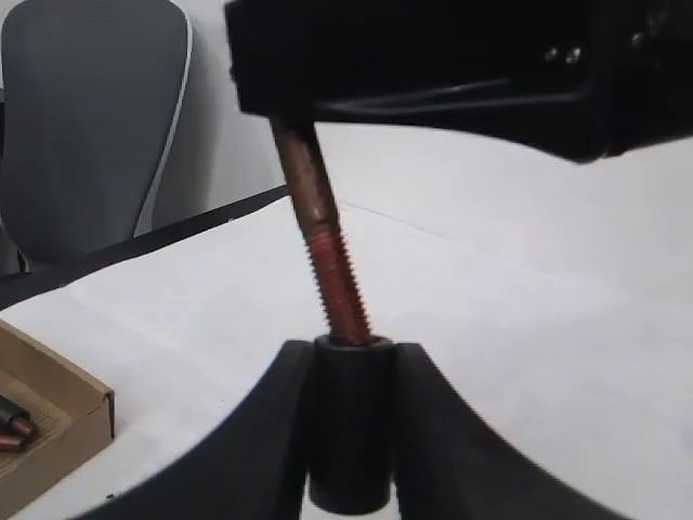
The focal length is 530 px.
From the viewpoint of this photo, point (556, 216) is 0.594 m away.
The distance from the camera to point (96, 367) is 0.424 m.
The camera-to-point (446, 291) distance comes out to 0.561 m.
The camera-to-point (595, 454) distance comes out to 0.382 m.
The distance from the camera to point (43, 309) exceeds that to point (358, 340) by 0.378 m.
